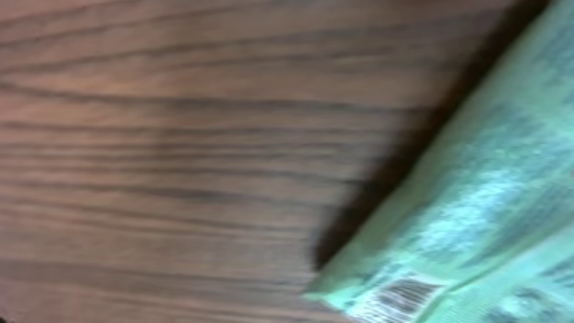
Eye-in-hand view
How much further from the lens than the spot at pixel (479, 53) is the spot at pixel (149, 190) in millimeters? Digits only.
36
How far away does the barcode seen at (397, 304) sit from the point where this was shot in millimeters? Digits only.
137
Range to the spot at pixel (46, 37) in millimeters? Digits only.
135
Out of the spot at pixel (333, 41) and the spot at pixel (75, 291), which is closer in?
spot at pixel (333, 41)
